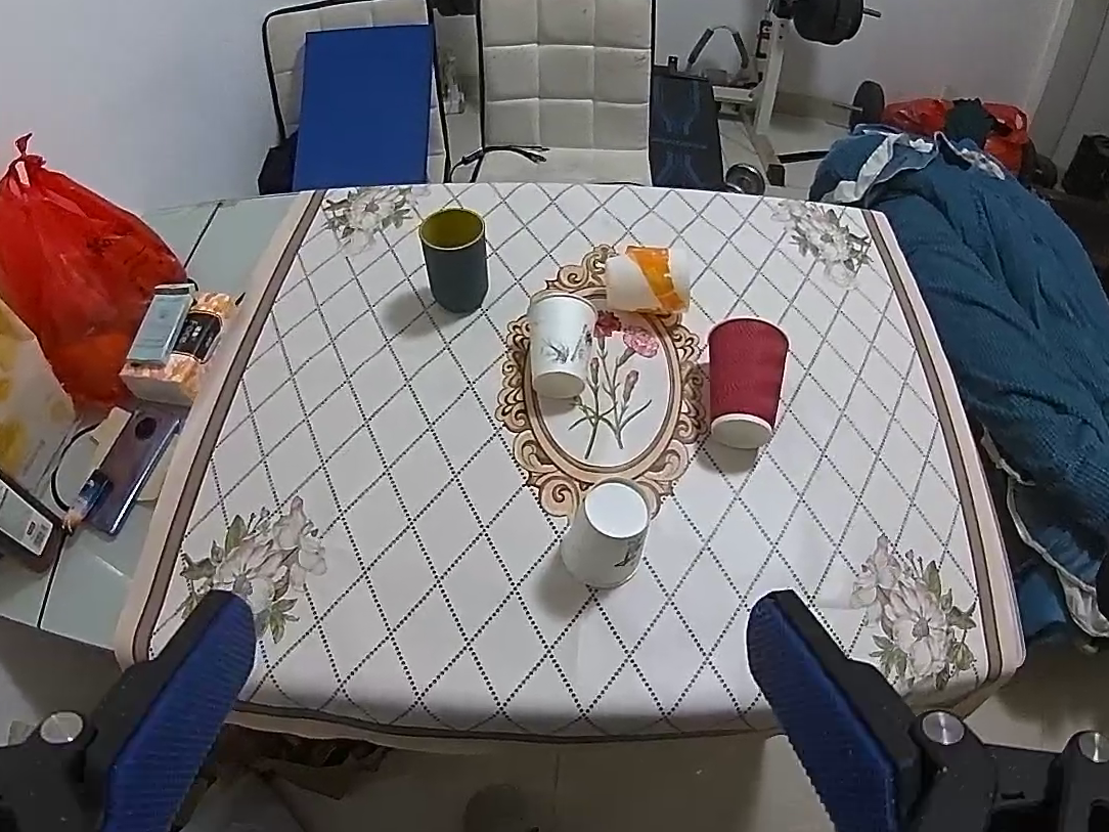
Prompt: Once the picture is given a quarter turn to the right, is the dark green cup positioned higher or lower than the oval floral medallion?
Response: higher

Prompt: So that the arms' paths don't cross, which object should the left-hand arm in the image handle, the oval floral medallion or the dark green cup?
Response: the dark green cup

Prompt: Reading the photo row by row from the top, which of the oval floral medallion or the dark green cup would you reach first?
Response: the dark green cup

